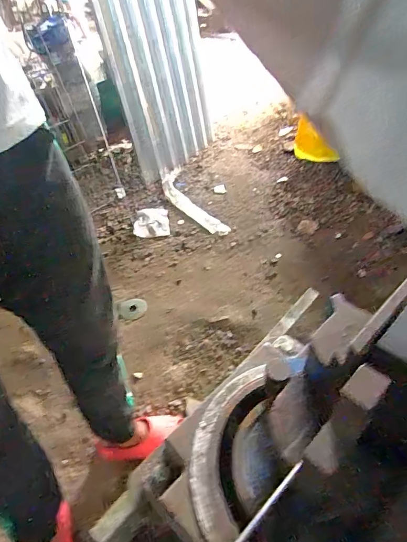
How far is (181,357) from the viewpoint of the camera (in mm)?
1199

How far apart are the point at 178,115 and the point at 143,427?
1.553 meters

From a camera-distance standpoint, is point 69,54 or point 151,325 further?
point 69,54

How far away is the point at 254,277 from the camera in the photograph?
144.9cm

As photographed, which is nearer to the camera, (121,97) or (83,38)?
(121,97)

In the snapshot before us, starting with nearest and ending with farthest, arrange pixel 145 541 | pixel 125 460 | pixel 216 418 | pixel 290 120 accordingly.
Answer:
1. pixel 216 418
2. pixel 145 541
3. pixel 125 460
4. pixel 290 120

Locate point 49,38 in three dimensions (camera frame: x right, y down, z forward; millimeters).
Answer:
(-660, -996, 1588)

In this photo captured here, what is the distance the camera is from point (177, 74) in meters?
1.872

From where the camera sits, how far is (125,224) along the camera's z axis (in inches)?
65.91

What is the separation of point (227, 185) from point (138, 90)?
605 mm

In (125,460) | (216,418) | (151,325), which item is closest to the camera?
(216,418)

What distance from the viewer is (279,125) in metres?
2.268

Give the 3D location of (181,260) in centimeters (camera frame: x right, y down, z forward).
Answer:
(-9.1, -4.2, 151.7)

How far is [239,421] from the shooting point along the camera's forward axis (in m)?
0.420

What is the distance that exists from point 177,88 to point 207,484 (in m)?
1.909

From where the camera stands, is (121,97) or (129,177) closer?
(121,97)

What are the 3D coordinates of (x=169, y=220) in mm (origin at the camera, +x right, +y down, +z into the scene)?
(-154, -231, 1697)

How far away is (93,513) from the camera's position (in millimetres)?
897

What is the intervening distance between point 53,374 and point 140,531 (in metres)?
0.511

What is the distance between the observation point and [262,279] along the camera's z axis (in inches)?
56.01

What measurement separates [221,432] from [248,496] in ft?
0.225

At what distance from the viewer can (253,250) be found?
1.553 meters

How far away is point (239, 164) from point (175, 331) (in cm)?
111.2
